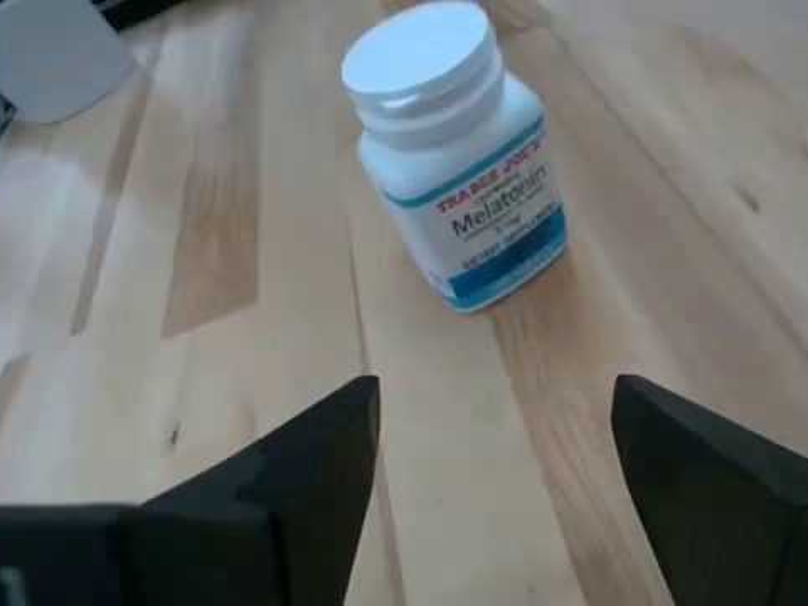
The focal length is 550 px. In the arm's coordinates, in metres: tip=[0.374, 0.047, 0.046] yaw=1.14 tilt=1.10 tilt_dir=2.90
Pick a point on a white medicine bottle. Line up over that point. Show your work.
White medicine bottle: at (451, 160)
Spot straight below the gripper: (551, 493)
Offset right in the picture ≈ -0.005 m
Offset up in the picture ≈ 0.065 m
Picture right, in the arm's axes = (cos(yaw), sin(yaw)) = (cos(1.14), sin(1.14)) = (0.418, 0.909)
Picture up, in the arm's axes = (-sin(yaw), cos(yaw)) = (-0.909, 0.418)
Move = offset right × picture right + offset up × picture up = -0.005 × (0.418, 0.909) + 0.065 × (-0.909, 0.418) = (-0.061, 0.023) m
Target = tip + move = (0.374, 0.047) + (-0.061, 0.023) = (0.313, 0.070) m
Length of the move = √((-0.061)² + 0.023²) = 0.065 m
Lined up to begin with (within 0.02 m)? 0.065 ≥ 0.02, so no
